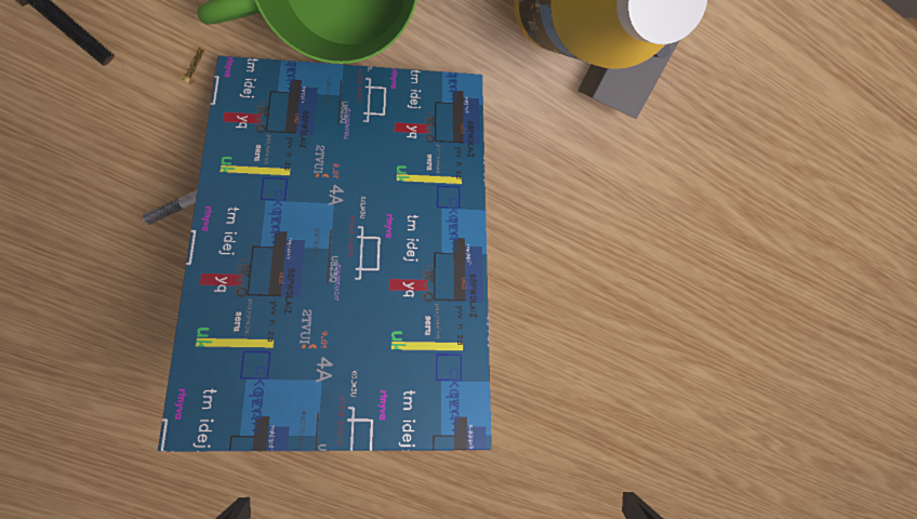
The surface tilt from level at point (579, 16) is 64 deg.
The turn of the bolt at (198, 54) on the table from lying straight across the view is 57 deg.
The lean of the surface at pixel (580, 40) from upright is 27 deg.
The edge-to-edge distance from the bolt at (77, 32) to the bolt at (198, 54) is 3.7 cm.
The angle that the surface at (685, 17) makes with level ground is 0 deg.
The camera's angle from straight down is 24 deg.
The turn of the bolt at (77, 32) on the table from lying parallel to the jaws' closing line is 46 deg.
